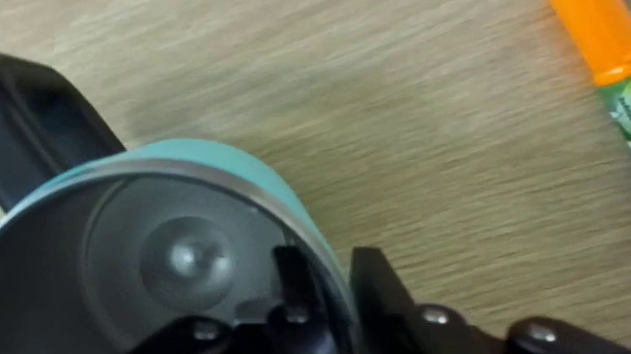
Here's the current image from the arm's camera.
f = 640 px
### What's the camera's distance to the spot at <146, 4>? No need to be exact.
Roughly 22 cm from the viewpoint.

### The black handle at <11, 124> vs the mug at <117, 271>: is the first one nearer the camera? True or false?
True

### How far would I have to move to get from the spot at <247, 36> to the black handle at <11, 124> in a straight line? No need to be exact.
Around 10 cm.

